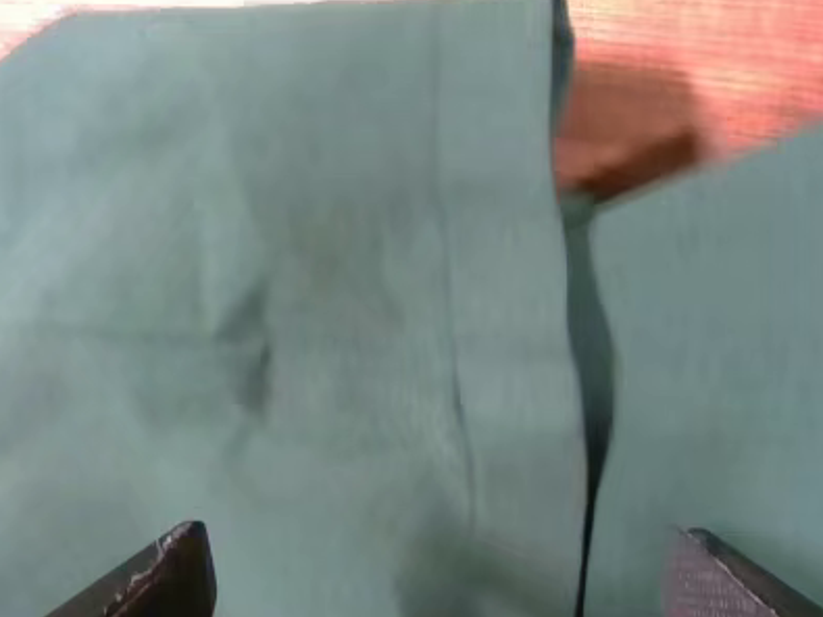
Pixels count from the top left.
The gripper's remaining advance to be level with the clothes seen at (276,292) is 6.5 cm.
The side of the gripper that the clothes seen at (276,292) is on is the left.
